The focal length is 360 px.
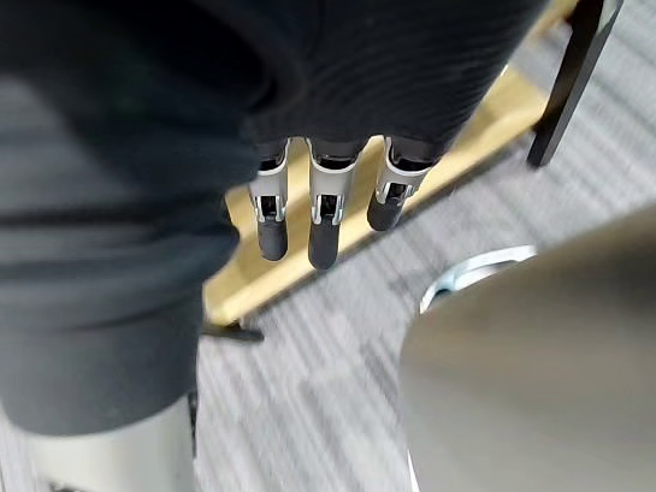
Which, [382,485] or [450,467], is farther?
[382,485]

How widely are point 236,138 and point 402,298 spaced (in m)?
0.519

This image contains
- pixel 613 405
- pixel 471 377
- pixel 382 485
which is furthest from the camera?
pixel 382 485

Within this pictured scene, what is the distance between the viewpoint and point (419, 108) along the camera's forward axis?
7.8cm

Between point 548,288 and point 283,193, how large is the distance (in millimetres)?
102

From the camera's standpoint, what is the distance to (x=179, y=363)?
5.2 cm

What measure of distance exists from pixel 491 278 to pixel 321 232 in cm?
7.4

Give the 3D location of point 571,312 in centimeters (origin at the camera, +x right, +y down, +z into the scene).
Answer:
(7.8, 2.2, 12.2)

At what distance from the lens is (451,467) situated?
147mm

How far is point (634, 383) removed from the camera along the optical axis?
0.333 feet

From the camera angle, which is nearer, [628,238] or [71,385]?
[71,385]

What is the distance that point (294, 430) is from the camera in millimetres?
537

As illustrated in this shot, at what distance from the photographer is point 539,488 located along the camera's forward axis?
11.1cm

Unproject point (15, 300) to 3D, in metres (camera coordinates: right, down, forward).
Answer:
(-0.036, 0.006, 0.038)

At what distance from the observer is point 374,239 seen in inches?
23.15

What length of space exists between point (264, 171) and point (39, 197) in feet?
0.310

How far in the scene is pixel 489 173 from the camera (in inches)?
22.26

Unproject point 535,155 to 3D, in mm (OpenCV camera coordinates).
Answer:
(279, -121, 528)

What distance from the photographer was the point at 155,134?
0.141ft

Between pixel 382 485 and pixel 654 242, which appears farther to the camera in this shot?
pixel 382 485

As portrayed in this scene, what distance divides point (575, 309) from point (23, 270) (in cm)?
14.2

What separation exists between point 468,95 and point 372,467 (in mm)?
537

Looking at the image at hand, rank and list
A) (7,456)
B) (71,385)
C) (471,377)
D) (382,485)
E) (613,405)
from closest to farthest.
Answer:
1. (71,385)
2. (613,405)
3. (471,377)
4. (382,485)
5. (7,456)
